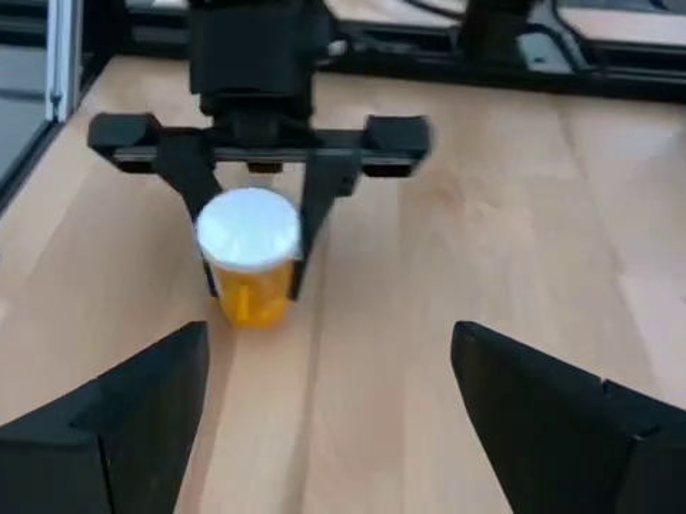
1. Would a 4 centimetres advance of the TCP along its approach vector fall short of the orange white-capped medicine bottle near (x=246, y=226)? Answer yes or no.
Yes.
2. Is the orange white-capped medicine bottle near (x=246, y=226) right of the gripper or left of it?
Left.
